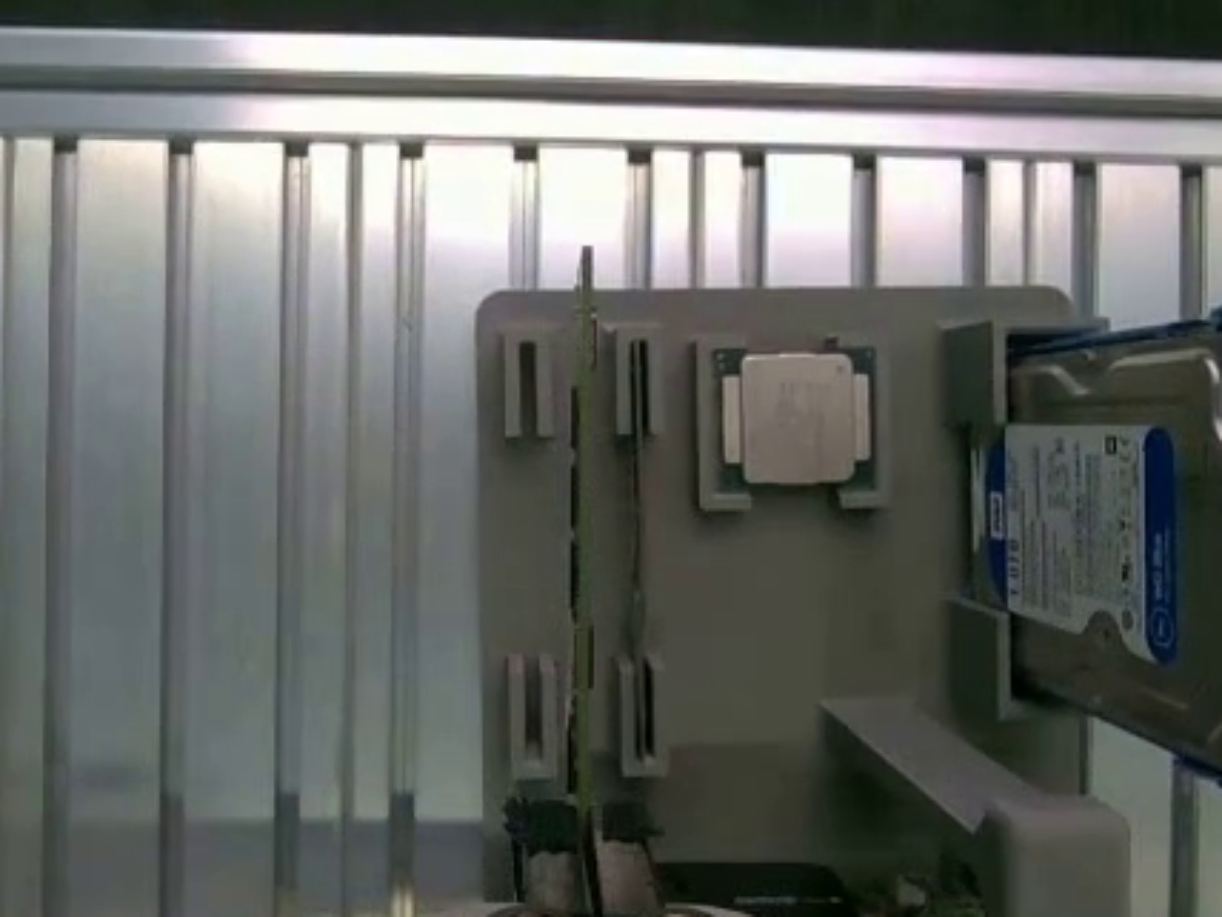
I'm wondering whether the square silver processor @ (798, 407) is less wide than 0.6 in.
No
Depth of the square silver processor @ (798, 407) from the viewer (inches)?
15 in
